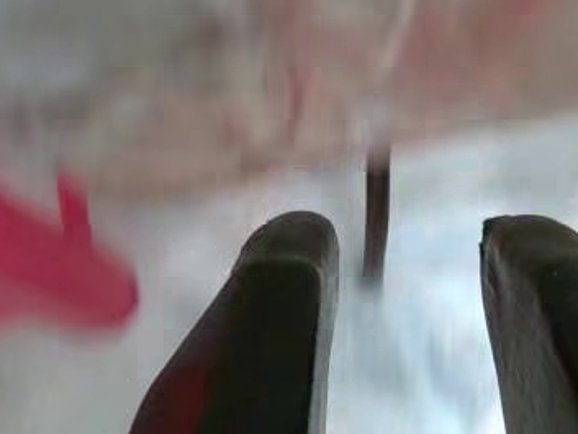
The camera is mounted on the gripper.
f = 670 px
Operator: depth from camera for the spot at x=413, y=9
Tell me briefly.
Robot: 30.6cm from the camera.
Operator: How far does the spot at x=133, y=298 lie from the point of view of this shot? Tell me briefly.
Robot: Somewhere near 70.2cm.
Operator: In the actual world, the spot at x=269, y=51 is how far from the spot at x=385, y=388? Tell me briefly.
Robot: The distance is about 42.5cm.
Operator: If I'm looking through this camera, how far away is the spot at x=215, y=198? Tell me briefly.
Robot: It's 71.9cm away.
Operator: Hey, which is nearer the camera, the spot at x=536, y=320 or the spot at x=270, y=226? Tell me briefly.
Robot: Looks like the spot at x=536, y=320.
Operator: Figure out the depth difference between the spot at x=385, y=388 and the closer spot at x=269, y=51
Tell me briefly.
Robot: That's about 33.0cm.
